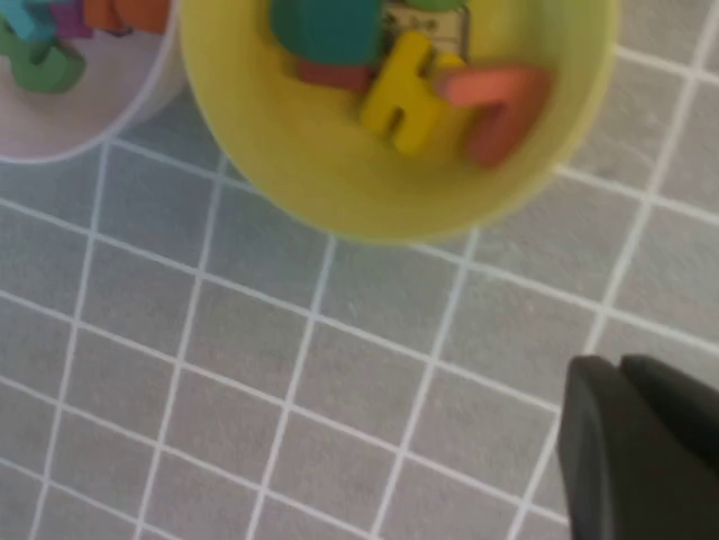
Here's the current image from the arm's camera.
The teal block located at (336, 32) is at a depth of 8.3 inches.
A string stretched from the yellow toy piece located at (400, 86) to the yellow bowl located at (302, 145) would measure 1.6 inches.
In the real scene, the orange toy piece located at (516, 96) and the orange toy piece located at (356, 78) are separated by 2.1 inches, point to point.
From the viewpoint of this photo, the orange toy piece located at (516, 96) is 8.3 inches away.
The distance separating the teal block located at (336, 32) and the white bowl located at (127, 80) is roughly 3.6 inches.
